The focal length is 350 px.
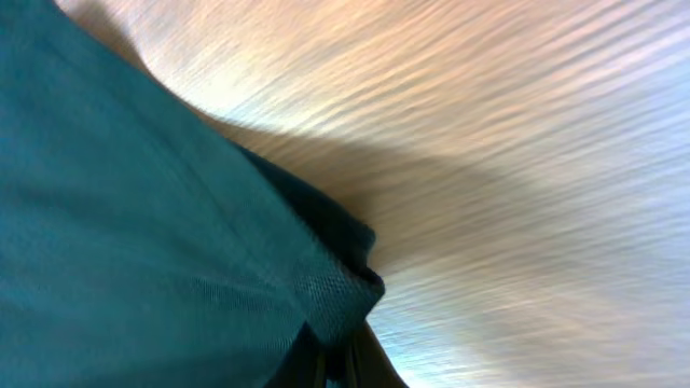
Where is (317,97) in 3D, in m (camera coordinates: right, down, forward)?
(-0.009, -0.034, 0.123)

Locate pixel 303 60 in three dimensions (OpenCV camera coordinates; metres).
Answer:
(-0.014, -0.047, 0.124)

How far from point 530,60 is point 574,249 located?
5.5 centimetres

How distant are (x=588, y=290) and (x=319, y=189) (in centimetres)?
8.7

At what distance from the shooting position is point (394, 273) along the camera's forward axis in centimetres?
11.9

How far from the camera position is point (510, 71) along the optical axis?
0.328ft

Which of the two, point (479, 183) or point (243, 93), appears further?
point (243, 93)

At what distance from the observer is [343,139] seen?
0.397ft

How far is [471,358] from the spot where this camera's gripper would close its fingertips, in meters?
0.049

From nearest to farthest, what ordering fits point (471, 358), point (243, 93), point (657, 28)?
point (657, 28), point (471, 358), point (243, 93)

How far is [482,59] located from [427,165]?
35 mm

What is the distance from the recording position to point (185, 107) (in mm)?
140

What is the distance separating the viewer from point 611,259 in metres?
0.095

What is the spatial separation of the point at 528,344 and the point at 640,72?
0.081 metres

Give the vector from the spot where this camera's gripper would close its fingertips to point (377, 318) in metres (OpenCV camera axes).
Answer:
(0.013, 0.009, 0.028)

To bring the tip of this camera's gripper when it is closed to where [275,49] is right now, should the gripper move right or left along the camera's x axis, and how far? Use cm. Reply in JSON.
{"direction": "left", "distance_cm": 2.4}

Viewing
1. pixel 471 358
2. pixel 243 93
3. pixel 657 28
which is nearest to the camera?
pixel 657 28

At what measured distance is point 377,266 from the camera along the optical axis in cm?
12.1

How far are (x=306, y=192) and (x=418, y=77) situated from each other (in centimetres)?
5.3

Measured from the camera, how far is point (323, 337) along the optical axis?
0.072 meters

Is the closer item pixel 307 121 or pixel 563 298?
pixel 563 298

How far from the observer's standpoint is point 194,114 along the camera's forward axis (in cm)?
13.9

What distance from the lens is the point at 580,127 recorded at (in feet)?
0.311

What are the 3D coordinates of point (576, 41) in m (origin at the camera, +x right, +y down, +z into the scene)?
(0.063, -0.041, 0.093)

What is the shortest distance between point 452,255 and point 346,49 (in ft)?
0.251

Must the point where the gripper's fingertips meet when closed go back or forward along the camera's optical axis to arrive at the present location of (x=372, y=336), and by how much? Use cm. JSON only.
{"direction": "back", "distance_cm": 2.2}
